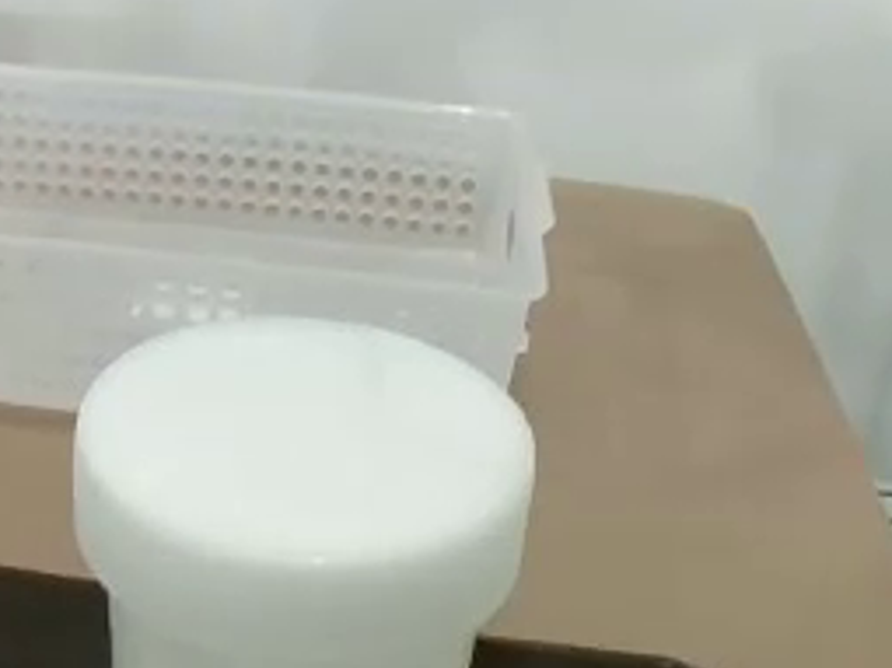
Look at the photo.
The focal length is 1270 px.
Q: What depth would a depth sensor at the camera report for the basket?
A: around 615 millimeters
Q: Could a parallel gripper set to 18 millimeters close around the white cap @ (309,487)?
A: no
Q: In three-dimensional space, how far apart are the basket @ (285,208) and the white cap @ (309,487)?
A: around 506 millimeters
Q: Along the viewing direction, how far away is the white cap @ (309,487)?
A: around 120 millimeters
